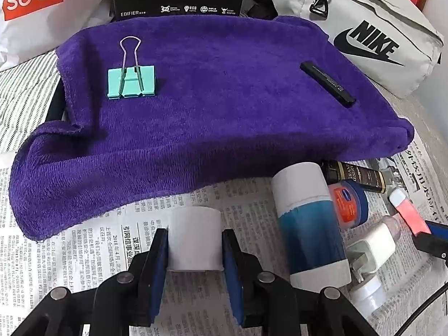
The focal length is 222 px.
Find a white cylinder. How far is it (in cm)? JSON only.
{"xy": [195, 239], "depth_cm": 10.5}
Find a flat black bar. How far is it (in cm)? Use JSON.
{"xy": [328, 83], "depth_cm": 20.6}
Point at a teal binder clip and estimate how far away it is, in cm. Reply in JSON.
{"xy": [131, 80], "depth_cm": 17.1}
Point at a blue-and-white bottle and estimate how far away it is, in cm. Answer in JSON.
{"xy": [310, 228], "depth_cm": 10.3}
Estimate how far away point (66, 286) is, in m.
0.106
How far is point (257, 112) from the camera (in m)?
0.180
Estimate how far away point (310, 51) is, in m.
0.248
